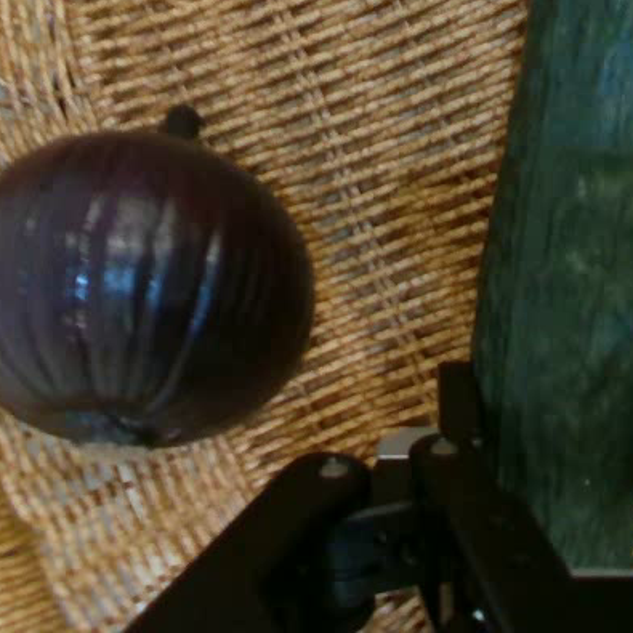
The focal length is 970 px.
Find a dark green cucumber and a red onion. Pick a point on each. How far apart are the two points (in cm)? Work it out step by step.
Dark green cucumber: pixel (606, 185), depth ~ 17.6 cm
Red onion: pixel (130, 284), depth ~ 19.2 cm
Offset across the image ~ 9.2 cm
Depth offset = 19.2 - 17.6 = 1.6 cm
Distance = sqrt(offset across the image**2 + depth offset**2) = sqrt(9.2**2 + 1.6**2) = 9.3 cm
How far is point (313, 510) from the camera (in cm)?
12.5
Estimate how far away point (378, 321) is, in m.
0.249
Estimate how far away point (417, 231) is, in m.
0.243
